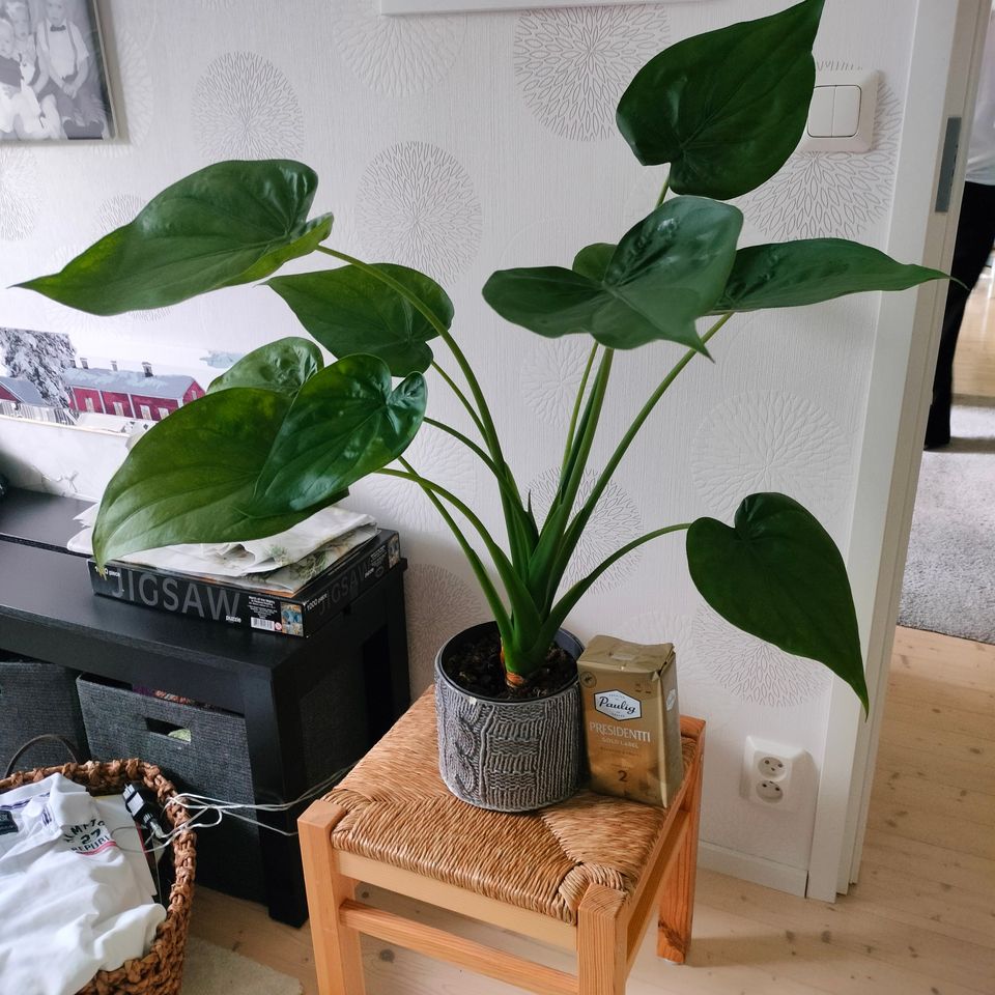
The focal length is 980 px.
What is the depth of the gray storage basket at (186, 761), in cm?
145.9
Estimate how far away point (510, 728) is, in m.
1.099
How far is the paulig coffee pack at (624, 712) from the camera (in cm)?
109.7
